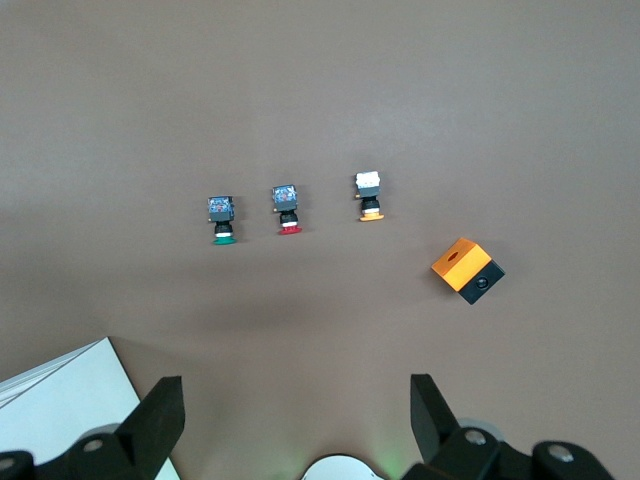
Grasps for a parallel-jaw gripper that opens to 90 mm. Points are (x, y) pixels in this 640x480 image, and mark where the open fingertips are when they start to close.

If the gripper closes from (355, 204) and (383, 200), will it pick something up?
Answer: Yes

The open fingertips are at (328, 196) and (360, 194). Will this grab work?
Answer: No

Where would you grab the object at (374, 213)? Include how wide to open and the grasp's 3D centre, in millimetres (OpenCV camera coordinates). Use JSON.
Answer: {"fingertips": [[352, 197], [384, 194]], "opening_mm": 52, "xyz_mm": [76, -75, 638]}

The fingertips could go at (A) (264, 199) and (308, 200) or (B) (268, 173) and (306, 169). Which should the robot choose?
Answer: A

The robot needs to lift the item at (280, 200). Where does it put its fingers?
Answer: [[271, 211], [304, 207]]

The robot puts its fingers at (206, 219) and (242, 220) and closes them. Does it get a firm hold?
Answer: Yes

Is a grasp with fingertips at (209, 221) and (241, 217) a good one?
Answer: Yes

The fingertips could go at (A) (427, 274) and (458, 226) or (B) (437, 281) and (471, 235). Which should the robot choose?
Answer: B

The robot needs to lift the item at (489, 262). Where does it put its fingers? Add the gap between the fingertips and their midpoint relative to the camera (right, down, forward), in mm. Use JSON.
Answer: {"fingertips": [[443, 286], [488, 250]], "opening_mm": 90, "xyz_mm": [227, 43, 611]}

